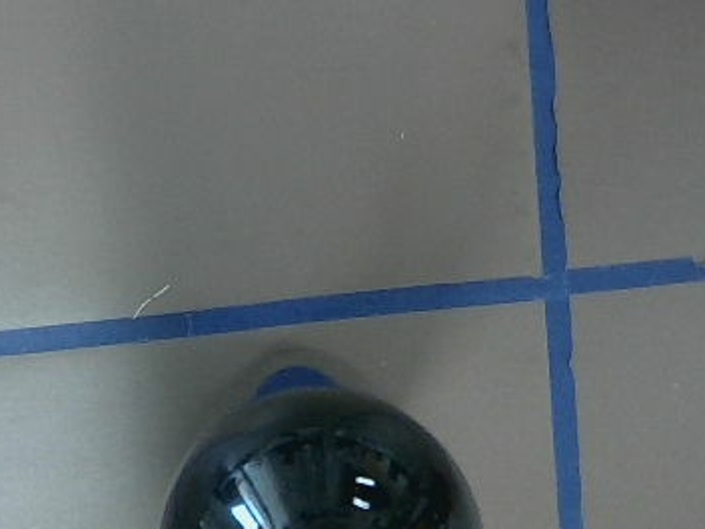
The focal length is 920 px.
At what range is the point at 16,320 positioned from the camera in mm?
346

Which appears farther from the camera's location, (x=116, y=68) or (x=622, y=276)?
(x=622, y=276)

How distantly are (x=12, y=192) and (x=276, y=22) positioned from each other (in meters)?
0.119

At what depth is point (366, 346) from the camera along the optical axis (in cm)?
36.2

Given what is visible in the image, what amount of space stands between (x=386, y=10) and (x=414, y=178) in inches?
2.52

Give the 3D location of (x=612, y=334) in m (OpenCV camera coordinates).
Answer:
(0.101, 0.028, 0.373)

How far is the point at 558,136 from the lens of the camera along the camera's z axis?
0.365 meters

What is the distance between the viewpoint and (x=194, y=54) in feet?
1.137

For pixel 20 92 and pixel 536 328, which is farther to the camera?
pixel 536 328

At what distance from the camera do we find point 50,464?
0.351 m

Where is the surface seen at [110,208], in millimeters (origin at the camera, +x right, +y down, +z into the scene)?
(-92, -21, 347)

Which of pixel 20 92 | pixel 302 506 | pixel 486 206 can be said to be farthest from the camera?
pixel 486 206

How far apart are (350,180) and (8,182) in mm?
130

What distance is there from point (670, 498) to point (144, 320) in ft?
0.725

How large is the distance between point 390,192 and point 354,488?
18.4cm

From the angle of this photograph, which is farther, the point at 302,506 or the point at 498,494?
the point at 498,494

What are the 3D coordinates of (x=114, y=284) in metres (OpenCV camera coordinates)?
(-0.091, 0.008, 0.349)

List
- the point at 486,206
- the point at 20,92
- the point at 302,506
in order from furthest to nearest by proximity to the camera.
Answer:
1. the point at 486,206
2. the point at 20,92
3. the point at 302,506

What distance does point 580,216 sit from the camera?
368 millimetres

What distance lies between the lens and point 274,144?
13.88 inches

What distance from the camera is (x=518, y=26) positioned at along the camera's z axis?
36.0 centimetres

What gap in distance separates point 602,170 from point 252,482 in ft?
0.736

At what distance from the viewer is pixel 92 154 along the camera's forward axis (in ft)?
1.131
